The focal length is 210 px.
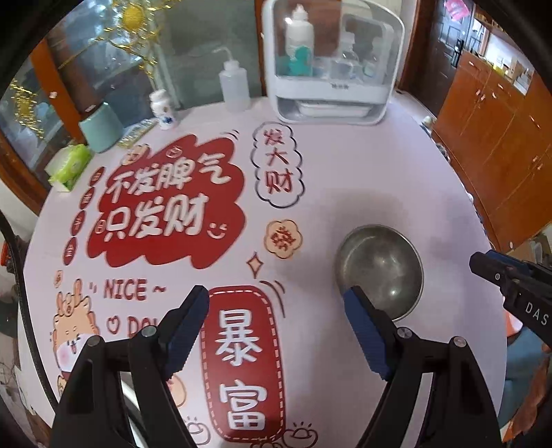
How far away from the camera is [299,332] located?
0.227 metres

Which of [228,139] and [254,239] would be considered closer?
[254,239]

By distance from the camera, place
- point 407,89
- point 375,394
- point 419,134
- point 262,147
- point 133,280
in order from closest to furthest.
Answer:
point 375,394, point 133,280, point 262,147, point 419,134, point 407,89

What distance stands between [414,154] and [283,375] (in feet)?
1.544

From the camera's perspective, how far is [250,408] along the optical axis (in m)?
0.184

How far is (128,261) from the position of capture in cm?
27.4

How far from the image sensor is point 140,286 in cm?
25.6

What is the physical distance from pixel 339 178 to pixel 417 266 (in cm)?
19.3

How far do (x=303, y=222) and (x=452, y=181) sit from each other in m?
0.359

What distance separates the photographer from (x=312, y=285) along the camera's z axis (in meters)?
0.253

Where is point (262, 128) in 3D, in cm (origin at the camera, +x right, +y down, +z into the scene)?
(-2.6, -21.9, 40.1)

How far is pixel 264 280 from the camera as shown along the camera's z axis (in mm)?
258

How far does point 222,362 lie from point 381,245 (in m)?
0.229

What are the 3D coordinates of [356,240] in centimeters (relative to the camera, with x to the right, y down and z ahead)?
(8.8, 0.7, 21.8)

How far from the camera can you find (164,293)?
0.252 m

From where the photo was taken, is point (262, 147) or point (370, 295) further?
point (262, 147)

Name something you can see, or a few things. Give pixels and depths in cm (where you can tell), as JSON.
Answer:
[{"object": "white dish rack box", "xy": [333, 62], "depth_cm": 29.0}, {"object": "teal cup", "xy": [102, 127]}, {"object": "green tissue pack", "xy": [69, 165]}, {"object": "squeeze bottle", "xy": [234, 82], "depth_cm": 36.9}, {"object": "small white pill bottle", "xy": [161, 108], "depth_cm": 37.1}, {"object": "steel bowl", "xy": [379, 271], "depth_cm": 22.3}]

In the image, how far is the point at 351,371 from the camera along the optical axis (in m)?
0.201
